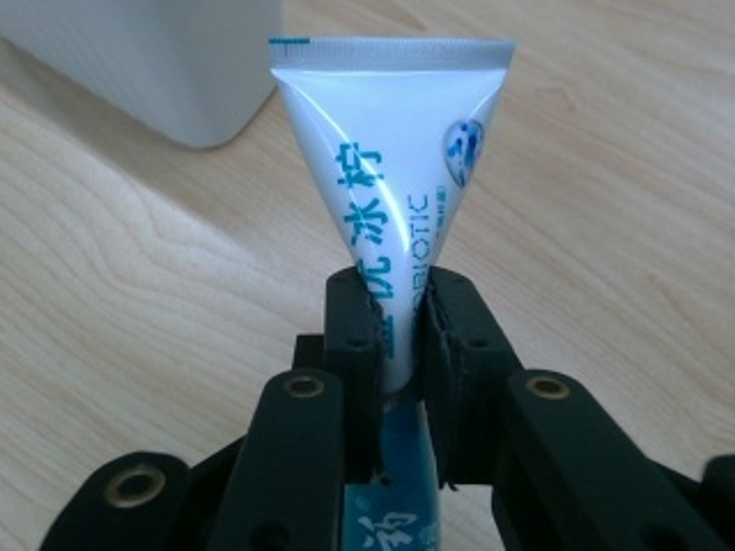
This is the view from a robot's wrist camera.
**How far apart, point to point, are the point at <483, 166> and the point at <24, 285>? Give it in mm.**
Roughly 207 millimeters in a straight line.

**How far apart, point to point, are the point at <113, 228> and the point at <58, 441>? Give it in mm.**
Roughly 89 millimeters in a straight line.

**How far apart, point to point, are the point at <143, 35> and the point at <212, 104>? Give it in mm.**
Roughly 46 millimeters in a straight line.

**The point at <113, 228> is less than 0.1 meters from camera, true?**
nope

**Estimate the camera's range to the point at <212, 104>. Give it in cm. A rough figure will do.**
20 centimeters.

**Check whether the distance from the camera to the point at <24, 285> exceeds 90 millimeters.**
yep

